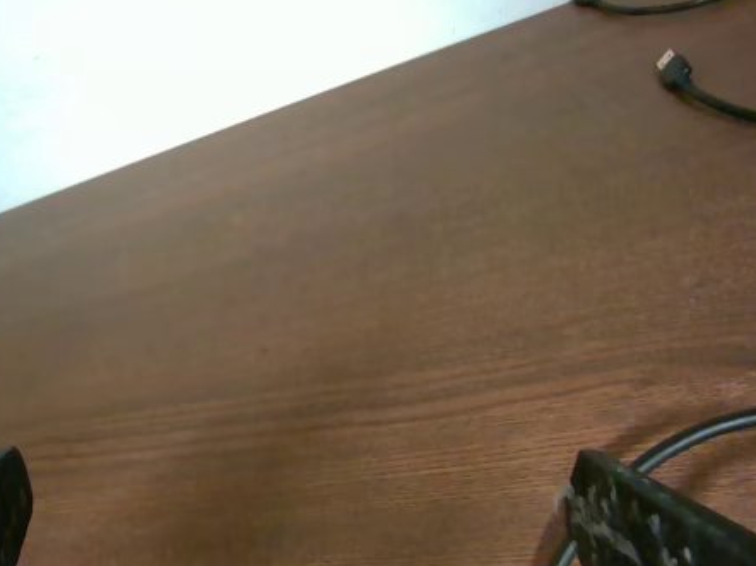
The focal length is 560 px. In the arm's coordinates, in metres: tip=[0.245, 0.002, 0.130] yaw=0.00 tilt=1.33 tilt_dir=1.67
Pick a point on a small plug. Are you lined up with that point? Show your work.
Small plug: at (673, 65)
Where the gripper would land, going straight down: below the image
Error right in the image ≈ 0.212 m
Error up in the image ≈ 0.317 m
Image right, in the arm's axes = (cos(yaw), sin(yaw)) = (cos(0.00), sin(0.00)) = (1.000, 0.000)
Image up, in the arm's axes = (-sin(yaw), cos(yaw)) = (0.000, 1.000)
Move = error right * image right + error up * image up = 0.212 * (1.000, 0.000) + 0.317 * (0.000, 1.000) = (0.212, 0.317) m
Goal = tip + move = (0.245, 0.002) + (0.212, 0.317) = (0.457, 0.319) m
Length of the move = sqrt(0.212^2 + 0.317^2) = 0.381 m
Lined up (within 0.02 m)? 0.381 >= 0.02, so no
